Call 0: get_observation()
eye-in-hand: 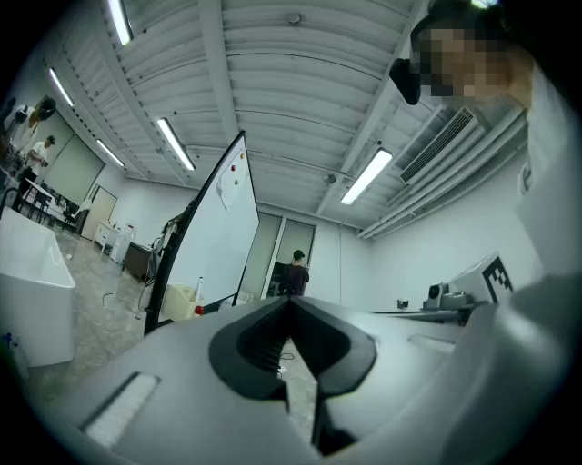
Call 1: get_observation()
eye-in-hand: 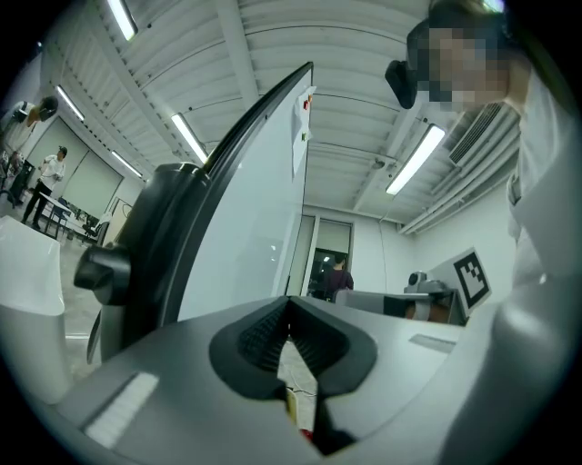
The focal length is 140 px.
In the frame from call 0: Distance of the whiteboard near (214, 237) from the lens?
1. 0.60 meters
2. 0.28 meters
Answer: 1
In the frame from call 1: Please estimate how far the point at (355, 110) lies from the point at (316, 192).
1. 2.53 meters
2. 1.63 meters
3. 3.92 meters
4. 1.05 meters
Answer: 2
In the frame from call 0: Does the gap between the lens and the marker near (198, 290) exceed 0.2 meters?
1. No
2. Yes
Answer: 2
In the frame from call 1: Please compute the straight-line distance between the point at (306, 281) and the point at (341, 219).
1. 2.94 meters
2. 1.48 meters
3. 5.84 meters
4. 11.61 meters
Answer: 2
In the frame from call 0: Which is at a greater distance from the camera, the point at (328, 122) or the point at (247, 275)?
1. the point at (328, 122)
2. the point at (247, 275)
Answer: 2
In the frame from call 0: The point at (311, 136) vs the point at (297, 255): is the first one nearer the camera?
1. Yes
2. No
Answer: 1
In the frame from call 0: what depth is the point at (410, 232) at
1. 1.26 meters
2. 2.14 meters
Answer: 2
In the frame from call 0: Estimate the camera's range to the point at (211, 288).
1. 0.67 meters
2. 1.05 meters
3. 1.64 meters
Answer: 1
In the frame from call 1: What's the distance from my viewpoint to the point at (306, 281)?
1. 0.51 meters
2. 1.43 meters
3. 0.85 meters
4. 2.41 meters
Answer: 4
